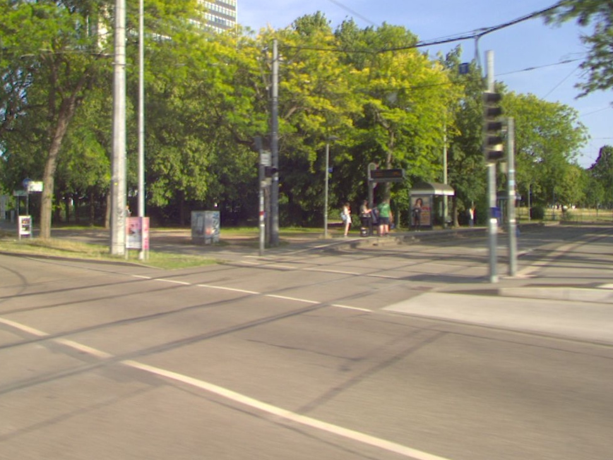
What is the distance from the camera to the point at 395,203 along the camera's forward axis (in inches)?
1828

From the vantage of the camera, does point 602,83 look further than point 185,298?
Yes

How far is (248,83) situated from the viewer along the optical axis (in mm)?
29070

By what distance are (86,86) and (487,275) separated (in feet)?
69.0

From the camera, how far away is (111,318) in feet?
27.9

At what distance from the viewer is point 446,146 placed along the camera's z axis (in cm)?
4059

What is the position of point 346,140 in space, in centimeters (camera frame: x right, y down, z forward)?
(234, -532, 3900)

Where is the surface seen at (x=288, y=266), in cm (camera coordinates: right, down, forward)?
(-54, 100, 1783)

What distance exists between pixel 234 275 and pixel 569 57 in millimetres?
9945

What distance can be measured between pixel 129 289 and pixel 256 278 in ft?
11.1

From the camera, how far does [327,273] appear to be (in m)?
15.6

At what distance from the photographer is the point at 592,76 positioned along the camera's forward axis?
93.1 feet

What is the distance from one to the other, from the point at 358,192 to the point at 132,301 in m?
40.7

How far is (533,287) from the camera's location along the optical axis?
1180 centimetres

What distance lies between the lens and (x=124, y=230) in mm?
20184

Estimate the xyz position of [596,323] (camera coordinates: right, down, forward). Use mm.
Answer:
(3820, 1181, 9057)

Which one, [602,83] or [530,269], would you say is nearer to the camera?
[530,269]

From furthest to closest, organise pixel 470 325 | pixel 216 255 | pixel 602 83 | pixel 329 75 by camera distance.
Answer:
1. pixel 329 75
2. pixel 602 83
3. pixel 216 255
4. pixel 470 325

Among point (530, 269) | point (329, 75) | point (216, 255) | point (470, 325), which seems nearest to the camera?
point (470, 325)

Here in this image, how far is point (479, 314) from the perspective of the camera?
31.9 ft

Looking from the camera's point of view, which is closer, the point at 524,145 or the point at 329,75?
the point at 329,75

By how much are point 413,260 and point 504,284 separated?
8064 mm

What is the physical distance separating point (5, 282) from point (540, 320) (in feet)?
34.2
